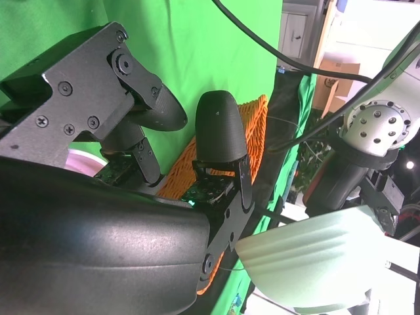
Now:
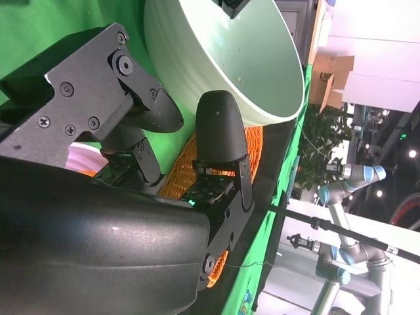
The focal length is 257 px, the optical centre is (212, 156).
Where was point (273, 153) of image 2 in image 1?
[272, 157]
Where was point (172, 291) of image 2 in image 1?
on the gripper
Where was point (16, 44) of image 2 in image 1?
[10, 41]
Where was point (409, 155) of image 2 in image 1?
[406, 166]
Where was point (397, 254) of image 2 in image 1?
[389, 268]
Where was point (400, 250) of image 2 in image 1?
[393, 264]
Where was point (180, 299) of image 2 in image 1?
on the gripper
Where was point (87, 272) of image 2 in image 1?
on the gripper
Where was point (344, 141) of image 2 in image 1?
hidden
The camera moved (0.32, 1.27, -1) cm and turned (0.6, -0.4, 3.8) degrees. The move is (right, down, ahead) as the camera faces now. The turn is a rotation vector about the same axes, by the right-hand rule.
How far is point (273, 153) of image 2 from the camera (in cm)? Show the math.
In image 1: (272, 157)
Lens distortion: small
Corrected for the turn = (272, 157) rotated by (-0.6, 0.4, -3.8) degrees = (274, 156)
Disparity in y = 156 - 153 = 3 px, too small to triangulate
Depth by eye ~ 108.4 cm
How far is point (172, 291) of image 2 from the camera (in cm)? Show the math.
In image 1: it moves with the camera, so can't triangulate
Depth by eye ~ 6.2 cm
